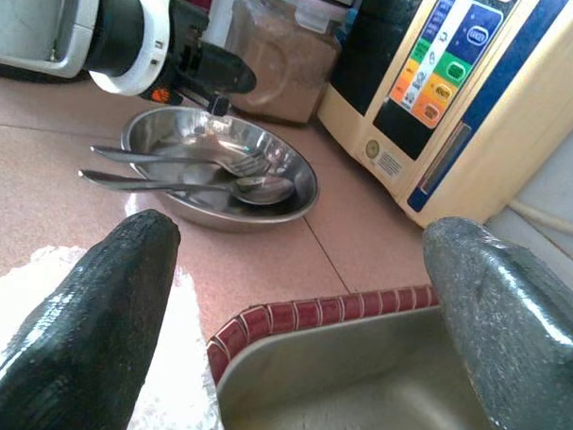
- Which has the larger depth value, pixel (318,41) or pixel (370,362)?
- pixel (318,41)
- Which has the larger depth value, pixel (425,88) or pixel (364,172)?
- pixel (364,172)
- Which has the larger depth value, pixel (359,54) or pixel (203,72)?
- pixel (359,54)
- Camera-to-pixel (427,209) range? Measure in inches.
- about 14.0 in
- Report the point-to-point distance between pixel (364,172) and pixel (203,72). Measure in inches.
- about 10.0 in
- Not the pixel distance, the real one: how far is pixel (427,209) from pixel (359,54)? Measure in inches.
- about 8.0 in
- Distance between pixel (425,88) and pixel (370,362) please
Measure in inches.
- about 10.0 in
